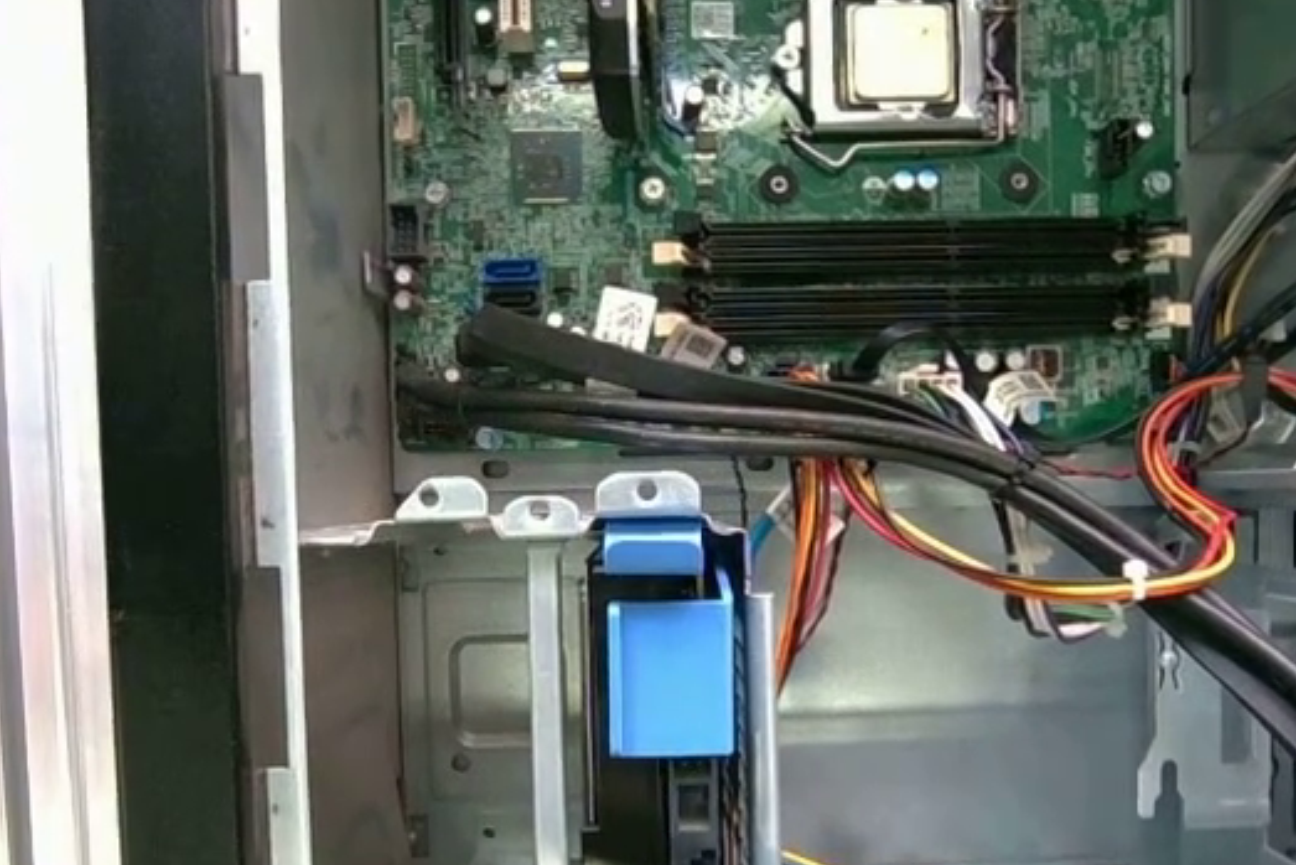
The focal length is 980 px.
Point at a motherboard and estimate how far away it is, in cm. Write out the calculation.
Location: (757, 149)
Edge pixels: (387, 180), (1175, 180)
Size in the image = 1175 − 387 = 788 px
Actual size ≈ 24.5 cm
Distance = focal length × actual size ÷ size in the image = 980 × 24.5 ÷ 788 = 30.5 cm
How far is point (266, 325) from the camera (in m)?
0.152
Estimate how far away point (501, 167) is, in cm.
30.1
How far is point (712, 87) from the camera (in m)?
0.302
